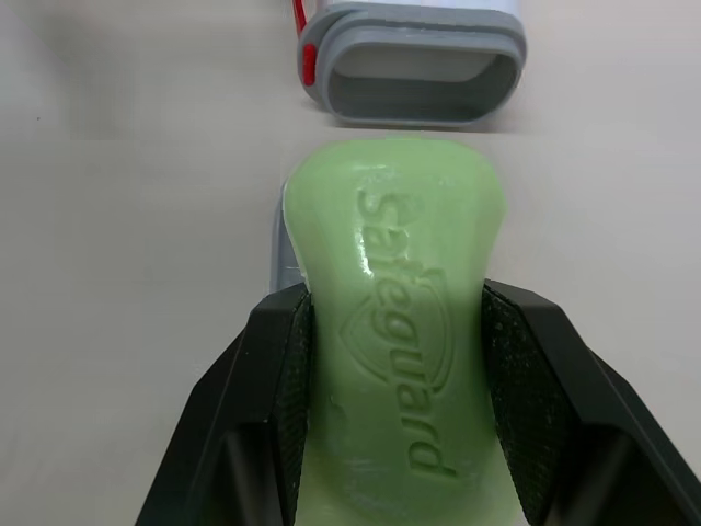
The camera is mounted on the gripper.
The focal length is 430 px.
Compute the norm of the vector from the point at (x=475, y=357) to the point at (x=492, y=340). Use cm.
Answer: 0.5cm
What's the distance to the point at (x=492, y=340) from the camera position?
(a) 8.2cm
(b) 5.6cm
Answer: (a) 8.2cm
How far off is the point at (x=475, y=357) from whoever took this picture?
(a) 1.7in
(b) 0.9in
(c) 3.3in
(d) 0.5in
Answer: (c) 3.3in
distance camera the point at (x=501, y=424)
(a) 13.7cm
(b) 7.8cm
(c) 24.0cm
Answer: (b) 7.8cm
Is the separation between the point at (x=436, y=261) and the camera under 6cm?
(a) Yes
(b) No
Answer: (b) No
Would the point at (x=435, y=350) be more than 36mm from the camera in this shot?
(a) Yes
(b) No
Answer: (a) Yes
